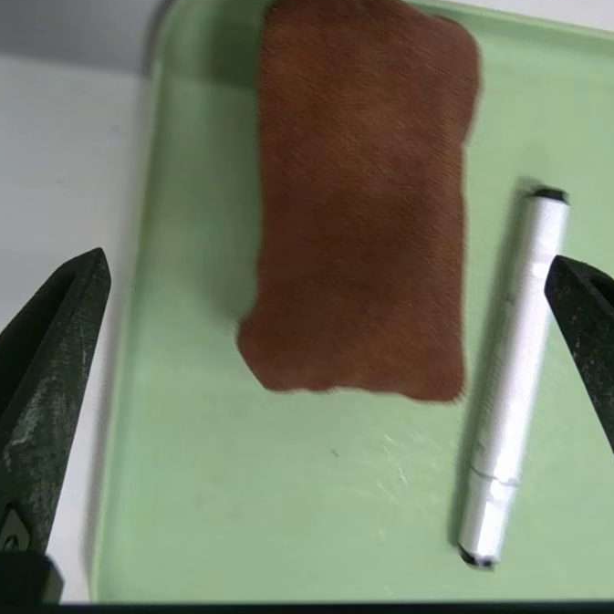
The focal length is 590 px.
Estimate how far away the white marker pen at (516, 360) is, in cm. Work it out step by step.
Actual size: about 15.6 cm
Opposite edges: (476, 565), (551, 188)
Size in the image = sqrt((551 - 476)^2 + (565 - 188)^2) = 384 px
Distance from the camera = focal length * actual size / size in the image = 590 * 15.6 / 384 = 24.0 cm
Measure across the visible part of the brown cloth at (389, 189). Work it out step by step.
Actual size: about 6.8 cm
Opposite edges: (260, 181), (463, 194)
Size in the image = sqrt((463 - 260)^2 + (194 - 181)^2) = 203 px
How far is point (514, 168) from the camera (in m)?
0.248
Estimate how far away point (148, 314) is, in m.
0.230
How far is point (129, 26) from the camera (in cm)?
22.9
